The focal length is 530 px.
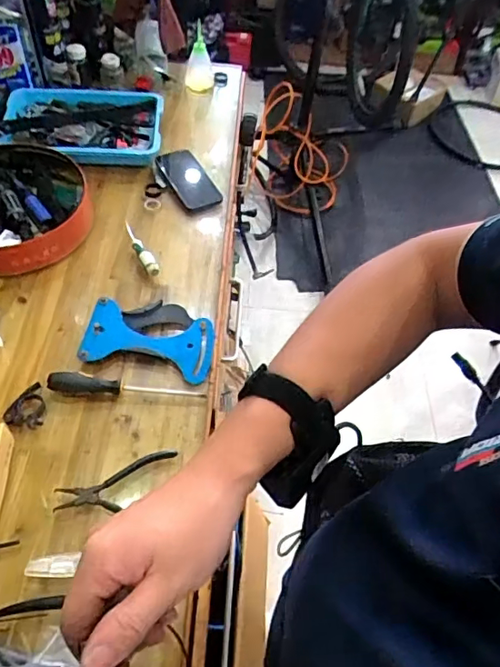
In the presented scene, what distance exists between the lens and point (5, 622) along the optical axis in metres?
0.591

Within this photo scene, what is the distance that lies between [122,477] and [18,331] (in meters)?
0.345

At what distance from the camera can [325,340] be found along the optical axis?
374 mm

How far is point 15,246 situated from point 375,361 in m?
0.705

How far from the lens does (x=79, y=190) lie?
1014mm

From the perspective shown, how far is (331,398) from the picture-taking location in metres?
0.373

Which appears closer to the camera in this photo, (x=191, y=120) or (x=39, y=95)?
(x=39, y=95)

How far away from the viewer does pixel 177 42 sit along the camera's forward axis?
129.0 cm

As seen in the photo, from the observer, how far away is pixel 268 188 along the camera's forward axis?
240.2cm

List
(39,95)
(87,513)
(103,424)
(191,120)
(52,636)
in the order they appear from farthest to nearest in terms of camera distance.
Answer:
(191,120) → (39,95) → (103,424) → (87,513) → (52,636)

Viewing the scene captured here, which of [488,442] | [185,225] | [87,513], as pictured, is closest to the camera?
[488,442]

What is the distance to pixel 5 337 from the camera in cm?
88.1

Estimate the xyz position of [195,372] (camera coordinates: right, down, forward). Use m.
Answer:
(-0.084, 0.059, 0.815)

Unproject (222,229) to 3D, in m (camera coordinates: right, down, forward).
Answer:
(-0.054, -0.202, 1.036)

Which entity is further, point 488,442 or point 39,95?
point 39,95

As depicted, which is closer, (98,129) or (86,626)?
(86,626)

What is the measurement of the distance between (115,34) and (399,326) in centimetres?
119.5

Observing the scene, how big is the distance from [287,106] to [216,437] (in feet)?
7.174

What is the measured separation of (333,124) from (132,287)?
2.068m

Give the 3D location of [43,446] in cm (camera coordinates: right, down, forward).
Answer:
(-28.3, 15.5, 73.1)

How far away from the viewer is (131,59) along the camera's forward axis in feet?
4.330

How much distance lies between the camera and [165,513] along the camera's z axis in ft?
0.990

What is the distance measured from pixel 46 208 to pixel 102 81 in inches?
17.38
